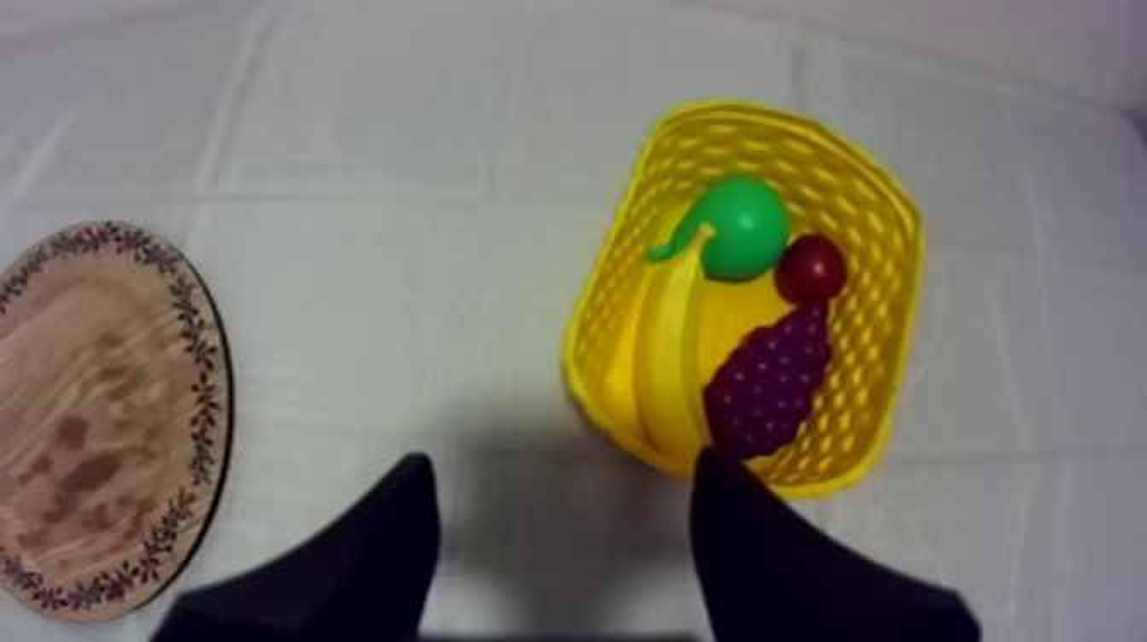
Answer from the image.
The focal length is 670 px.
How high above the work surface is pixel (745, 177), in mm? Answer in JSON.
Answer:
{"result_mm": 41}
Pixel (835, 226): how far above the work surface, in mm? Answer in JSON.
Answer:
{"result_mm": 37}
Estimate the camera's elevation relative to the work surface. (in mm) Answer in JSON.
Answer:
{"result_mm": 408}
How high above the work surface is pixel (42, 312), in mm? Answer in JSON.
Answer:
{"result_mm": 0}
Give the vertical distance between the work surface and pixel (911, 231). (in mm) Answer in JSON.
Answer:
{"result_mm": 91}
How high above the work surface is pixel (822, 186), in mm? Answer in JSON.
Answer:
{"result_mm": 60}
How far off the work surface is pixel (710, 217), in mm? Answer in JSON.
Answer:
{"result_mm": 50}
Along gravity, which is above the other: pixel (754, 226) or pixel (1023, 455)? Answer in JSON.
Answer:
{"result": "pixel (754, 226)"}
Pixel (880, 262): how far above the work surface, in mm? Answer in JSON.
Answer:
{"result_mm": 58}
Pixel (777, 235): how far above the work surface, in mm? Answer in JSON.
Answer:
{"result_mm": 49}
